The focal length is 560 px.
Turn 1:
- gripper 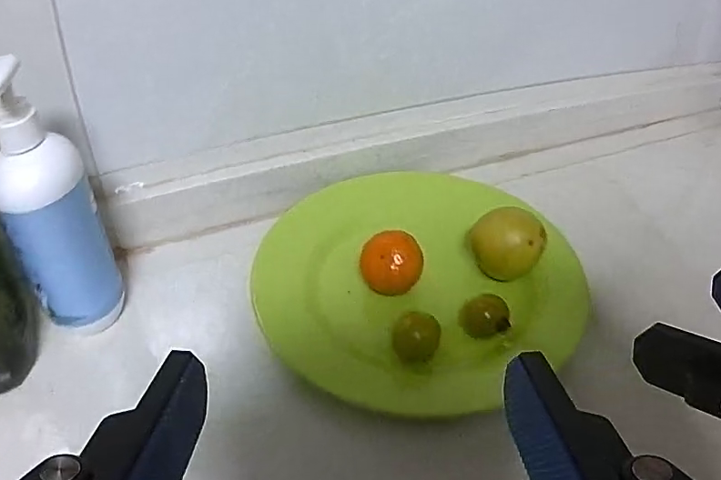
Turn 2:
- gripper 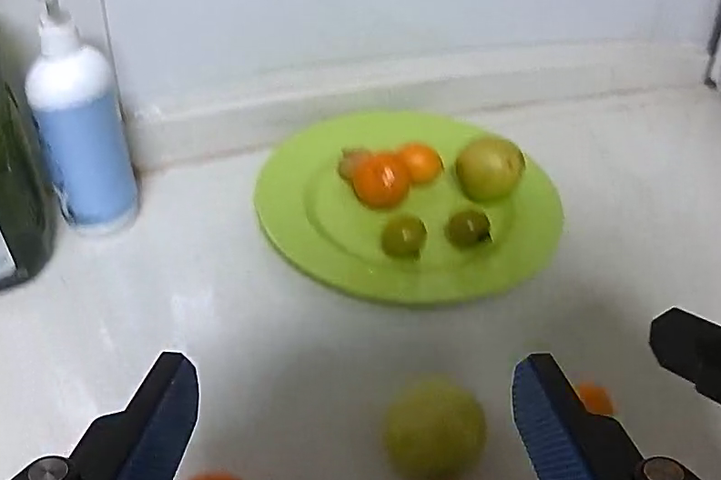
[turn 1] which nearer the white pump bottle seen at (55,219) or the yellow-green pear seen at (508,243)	the white pump bottle
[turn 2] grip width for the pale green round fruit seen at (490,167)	51 mm
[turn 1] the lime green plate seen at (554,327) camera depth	327 mm
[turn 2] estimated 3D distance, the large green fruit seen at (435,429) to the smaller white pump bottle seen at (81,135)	266 mm
